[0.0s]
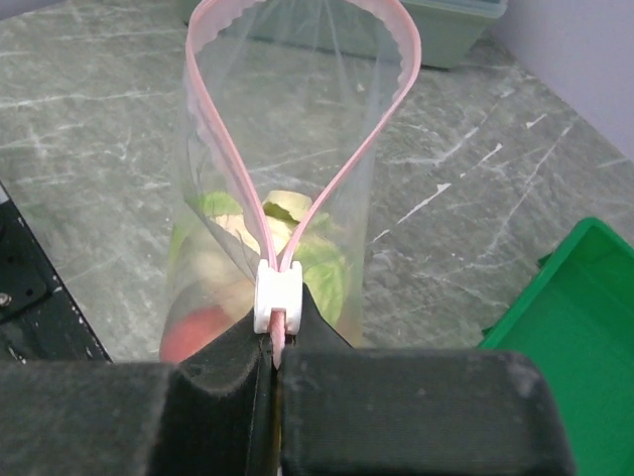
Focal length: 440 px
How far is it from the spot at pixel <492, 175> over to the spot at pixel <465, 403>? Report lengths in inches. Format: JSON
{"value_in": 23.5}
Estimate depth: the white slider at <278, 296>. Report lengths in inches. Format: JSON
{"value_in": 4.2}
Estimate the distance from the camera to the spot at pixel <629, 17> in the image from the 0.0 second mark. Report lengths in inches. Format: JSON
{"value_in": 21.8}
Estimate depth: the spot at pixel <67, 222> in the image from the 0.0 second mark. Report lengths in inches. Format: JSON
{"value_in": 17.5}
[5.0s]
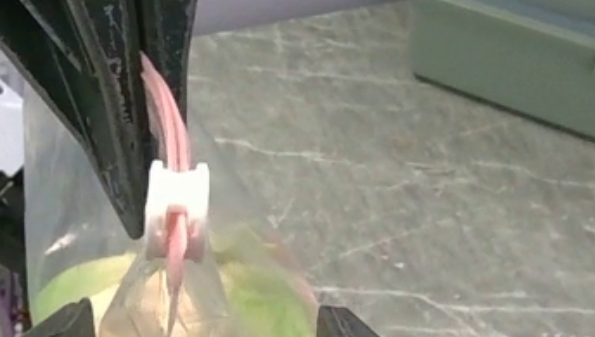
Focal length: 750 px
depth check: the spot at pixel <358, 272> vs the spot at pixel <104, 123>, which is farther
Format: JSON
{"value": "spot at pixel <358, 272>"}
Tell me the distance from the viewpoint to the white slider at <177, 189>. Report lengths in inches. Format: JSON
{"value_in": 6.4}
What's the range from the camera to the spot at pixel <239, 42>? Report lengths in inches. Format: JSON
{"value_in": 30.1}
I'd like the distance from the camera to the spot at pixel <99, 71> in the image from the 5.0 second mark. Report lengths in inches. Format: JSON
{"value_in": 6.4}
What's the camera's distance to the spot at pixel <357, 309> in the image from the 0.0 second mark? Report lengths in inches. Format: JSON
{"value_in": 17.8}
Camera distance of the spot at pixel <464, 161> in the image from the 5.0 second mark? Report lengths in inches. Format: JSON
{"value_in": 26.1}
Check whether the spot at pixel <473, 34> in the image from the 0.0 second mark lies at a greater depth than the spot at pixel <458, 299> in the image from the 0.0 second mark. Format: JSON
{"value": true}
